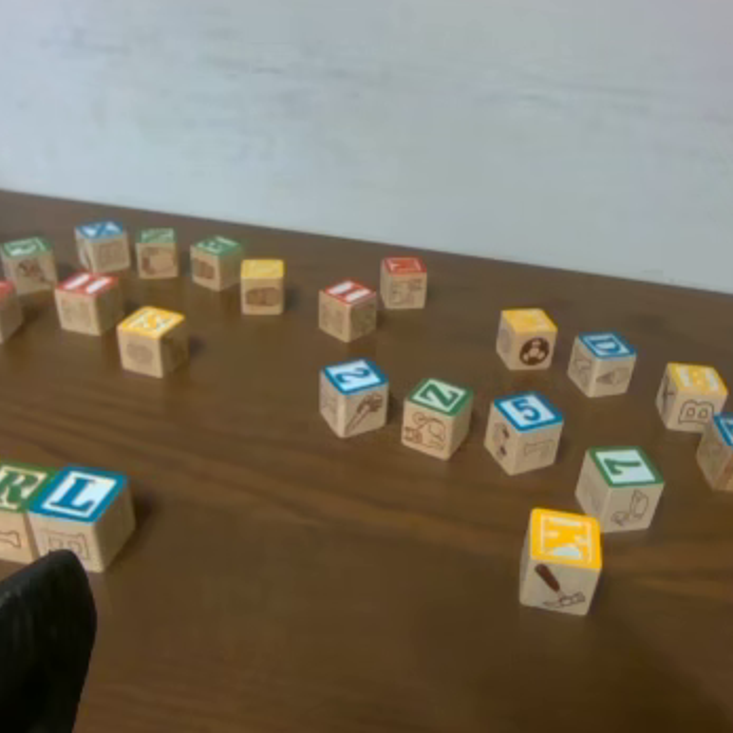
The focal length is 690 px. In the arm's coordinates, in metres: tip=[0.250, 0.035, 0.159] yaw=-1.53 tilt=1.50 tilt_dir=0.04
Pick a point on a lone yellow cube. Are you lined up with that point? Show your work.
Lone yellow cube: at (558, 558)
Where the gripper would land, going straight down: below the picture
Offset right in the picture ≈ 0.069 m
Offset up in the picture ≈ 0.143 m
Picture right, in the arm's axes = (cos(yaw), sin(yaw)) = (cos(-1.53), sin(-1.53)) = (0.041, -0.999)
Picture up, in the arm's axes = (-sin(yaw), cos(yaw)) = (0.999, 0.041)
Move = offset right * picture right + offset up * picture up = 0.069 * (0.041, -0.999) + 0.143 * (0.999, 0.041) = (0.146, -0.063) m
Target = tip + move = (0.250, 0.035) + (0.146, -0.063) = (0.396, -0.028) m
Distance to move = sqrt(0.146^2 + (-0.063)^2) = 0.159 m
Lined up (within 0.02 m)? 0.159 >= 0.02, so no
